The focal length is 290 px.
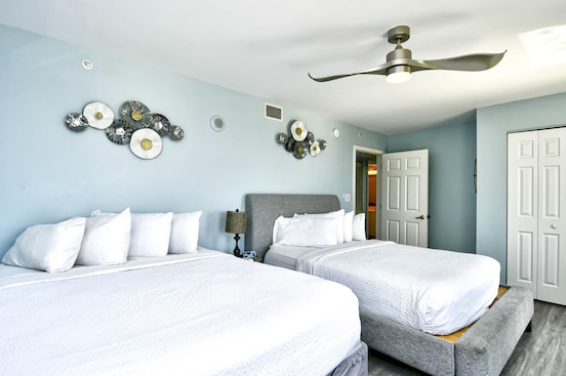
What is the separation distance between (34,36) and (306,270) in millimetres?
2905

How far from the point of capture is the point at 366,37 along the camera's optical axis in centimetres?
217

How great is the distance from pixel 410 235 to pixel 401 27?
3699 mm

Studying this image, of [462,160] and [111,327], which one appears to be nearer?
[111,327]

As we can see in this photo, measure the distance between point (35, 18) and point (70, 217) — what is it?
1.48 m

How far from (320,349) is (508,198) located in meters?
3.50

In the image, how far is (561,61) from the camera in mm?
2434

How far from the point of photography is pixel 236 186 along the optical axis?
11.3ft

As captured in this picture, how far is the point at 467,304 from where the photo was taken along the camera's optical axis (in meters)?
1.98

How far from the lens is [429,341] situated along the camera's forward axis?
1825mm

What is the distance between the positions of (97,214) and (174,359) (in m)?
1.80

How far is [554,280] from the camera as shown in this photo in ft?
10.7

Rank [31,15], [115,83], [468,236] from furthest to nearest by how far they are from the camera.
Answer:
1. [468,236]
2. [115,83]
3. [31,15]

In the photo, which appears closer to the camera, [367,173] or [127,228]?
[127,228]

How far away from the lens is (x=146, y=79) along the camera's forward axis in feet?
9.23

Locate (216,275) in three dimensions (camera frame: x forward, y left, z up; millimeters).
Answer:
(1867, 417, -555)

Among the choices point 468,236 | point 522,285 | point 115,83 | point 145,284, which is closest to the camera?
point 145,284

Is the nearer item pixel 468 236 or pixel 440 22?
pixel 440 22

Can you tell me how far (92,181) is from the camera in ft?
8.32

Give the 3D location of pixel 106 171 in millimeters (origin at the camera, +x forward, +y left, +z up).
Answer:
(2600, 1543, 144)

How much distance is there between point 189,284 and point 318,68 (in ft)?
7.10

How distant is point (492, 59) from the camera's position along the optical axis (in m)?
1.77

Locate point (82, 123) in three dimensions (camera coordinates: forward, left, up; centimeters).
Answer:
(246, 165, 54)
